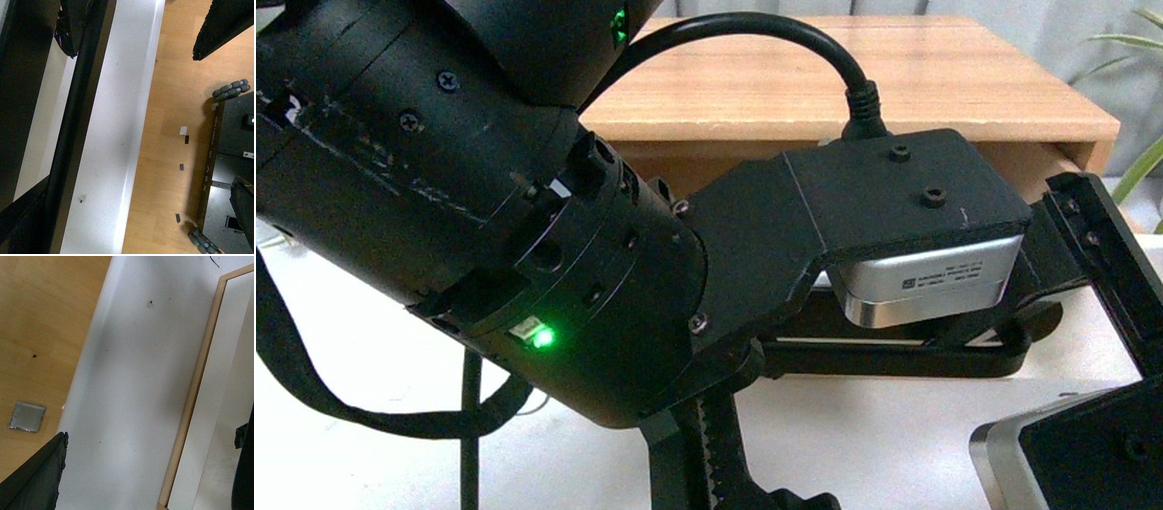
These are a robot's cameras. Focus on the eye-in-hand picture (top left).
<question>From the hand camera, give the handle seen at (70, 133)'s vertical offset from the gripper centerline. Use mm. Answer in JSON. Count up as positive.</question>
<answer>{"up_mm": 30}</answer>
<question>What's the left-right separation from the fingertips to the handle seen at (70, 133), in mm? Answer in JSON. Count right as positive.</question>
<answer>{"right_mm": -28}</answer>
<question>Approach-axis distance from fingertips to the white strip seen at (108, 158), please. Use mm. Answer in JSON.</question>
<answer>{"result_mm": 119}</answer>
<question>Left of the end effector or right of it, where's the white strip seen at (108, 158)? Answer in JSON.</question>
<answer>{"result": "left"}</answer>
